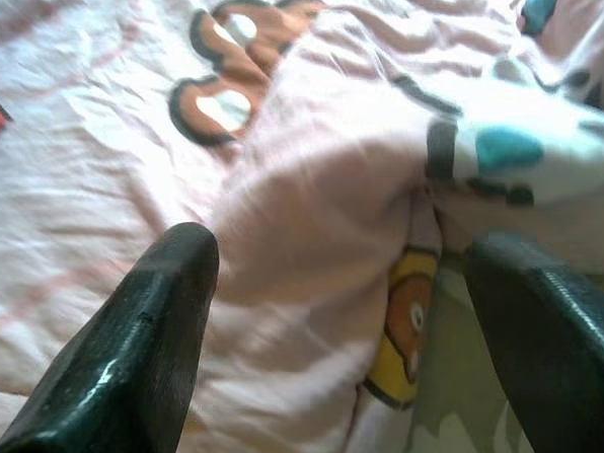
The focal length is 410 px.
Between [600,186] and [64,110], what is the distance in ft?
1.103

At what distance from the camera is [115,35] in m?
0.350

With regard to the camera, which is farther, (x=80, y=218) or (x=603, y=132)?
(x=80, y=218)

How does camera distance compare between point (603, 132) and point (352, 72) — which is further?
point (352, 72)

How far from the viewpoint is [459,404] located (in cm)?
20.5

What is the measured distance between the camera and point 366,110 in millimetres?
167

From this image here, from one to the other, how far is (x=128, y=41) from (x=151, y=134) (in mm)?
118

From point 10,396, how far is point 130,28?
295mm

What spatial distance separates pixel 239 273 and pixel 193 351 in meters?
0.076

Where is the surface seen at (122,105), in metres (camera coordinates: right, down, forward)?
(-0.131, -0.088, 0.303)

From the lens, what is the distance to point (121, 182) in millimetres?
261

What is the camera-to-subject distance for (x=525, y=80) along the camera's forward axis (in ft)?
0.820

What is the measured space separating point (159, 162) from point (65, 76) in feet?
0.425

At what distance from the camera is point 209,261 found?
9.5 centimetres

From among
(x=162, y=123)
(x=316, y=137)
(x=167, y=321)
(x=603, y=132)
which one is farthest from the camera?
(x=162, y=123)

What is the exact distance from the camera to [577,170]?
0.560ft

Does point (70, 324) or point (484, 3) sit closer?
point (70, 324)

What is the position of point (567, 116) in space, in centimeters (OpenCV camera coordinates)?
(12.3, -5.1, 18.7)

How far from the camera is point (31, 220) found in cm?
25.1

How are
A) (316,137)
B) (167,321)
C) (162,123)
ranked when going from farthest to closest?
(162,123)
(316,137)
(167,321)

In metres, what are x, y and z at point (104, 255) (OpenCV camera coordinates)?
(-0.111, 0.017, 0.235)

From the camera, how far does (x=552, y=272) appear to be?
2.78 inches

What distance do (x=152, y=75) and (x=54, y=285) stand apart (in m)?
0.178
